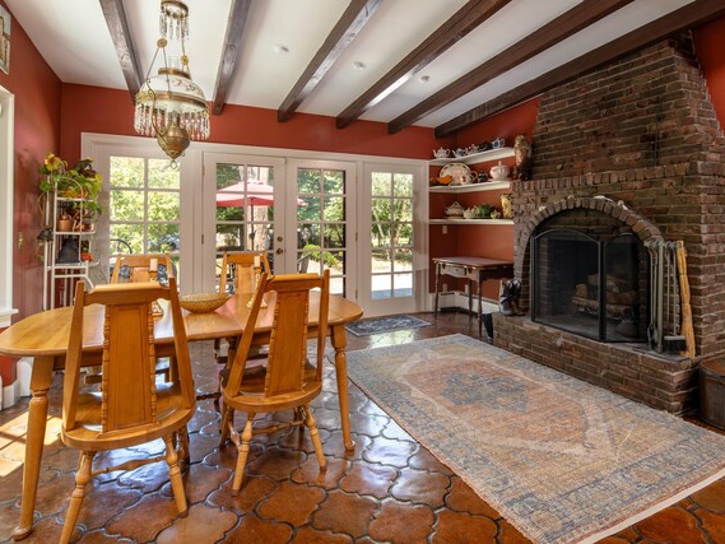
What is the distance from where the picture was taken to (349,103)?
15.5ft

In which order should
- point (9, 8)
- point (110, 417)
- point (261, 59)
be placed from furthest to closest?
point (261, 59), point (9, 8), point (110, 417)

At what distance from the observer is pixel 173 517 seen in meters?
1.73

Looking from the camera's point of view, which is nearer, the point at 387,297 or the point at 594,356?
the point at 594,356

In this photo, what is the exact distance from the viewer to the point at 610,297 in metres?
3.35

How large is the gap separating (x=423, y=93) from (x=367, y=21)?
172cm

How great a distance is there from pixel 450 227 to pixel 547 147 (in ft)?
7.23

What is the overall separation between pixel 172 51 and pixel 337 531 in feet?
11.6

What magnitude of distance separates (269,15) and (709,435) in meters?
3.72

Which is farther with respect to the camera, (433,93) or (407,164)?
(407,164)

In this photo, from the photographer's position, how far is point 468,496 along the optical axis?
1836 millimetres

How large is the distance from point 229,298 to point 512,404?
1.92 metres

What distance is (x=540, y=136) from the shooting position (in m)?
4.01

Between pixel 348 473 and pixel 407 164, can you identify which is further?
pixel 407 164

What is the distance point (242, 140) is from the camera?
15.6ft

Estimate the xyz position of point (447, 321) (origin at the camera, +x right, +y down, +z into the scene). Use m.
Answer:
(1.07, 0.62, 5.27)

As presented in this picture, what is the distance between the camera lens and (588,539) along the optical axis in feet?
5.09

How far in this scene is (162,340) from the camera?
5.64 ft

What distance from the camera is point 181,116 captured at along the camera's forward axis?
8.05 feet

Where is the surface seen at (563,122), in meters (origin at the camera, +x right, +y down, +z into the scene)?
(1.81, -1.34, 3.77)

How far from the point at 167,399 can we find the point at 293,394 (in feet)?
1.75

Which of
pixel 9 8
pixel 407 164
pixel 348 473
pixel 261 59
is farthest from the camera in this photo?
pixel 407 164

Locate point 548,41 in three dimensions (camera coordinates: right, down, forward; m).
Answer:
(1.34, -1.66, 3.03)
